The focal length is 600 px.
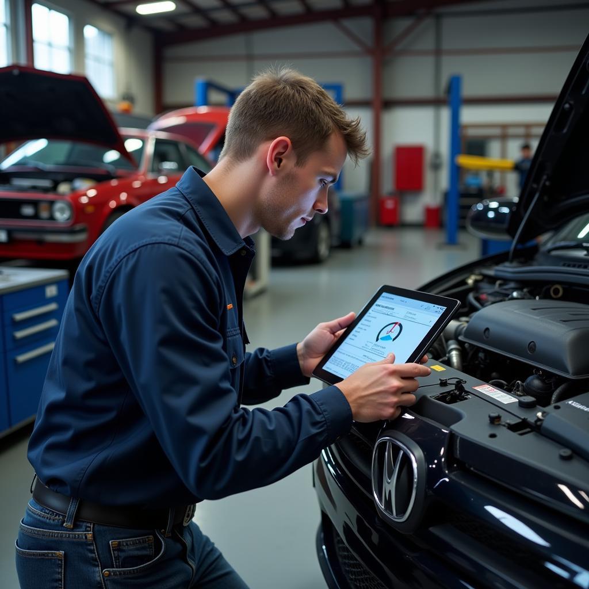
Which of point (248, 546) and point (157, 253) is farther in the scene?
point (248, 546)

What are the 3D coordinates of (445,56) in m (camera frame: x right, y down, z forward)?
(3.80, -6.00, 15.17)

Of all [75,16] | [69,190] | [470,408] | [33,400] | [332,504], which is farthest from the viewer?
[75,16]

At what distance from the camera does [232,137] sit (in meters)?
1.24

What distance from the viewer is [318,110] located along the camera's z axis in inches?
46.5

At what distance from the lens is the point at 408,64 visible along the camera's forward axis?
15391 millimetres

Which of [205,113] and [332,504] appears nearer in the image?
[332,504]

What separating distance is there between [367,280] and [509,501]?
6.17 meters

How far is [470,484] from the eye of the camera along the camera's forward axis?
0.99m

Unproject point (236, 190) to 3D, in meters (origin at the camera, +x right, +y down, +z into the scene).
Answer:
(-0.12, -0.21, 1.20)

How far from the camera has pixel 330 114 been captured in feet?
3.97

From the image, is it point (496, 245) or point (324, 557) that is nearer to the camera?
point (324, 557)

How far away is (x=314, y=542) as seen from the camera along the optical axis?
2.12 metres

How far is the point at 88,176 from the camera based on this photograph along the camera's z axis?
520 centimetres

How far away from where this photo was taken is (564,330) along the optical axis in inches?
52.1

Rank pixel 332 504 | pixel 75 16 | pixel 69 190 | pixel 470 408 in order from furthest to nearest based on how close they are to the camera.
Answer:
pixel 75 16
pixel 69 190
pixel 332 504
pixel 470 408

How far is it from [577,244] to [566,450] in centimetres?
130

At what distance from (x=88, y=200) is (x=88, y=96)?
3.39ft

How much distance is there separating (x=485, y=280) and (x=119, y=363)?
62.3 inches

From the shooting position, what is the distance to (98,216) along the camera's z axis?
186 inches

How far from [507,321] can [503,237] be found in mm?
1193

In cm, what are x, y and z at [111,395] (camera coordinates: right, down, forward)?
(-33, 18, 108)

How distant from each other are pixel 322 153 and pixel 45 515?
882 mm
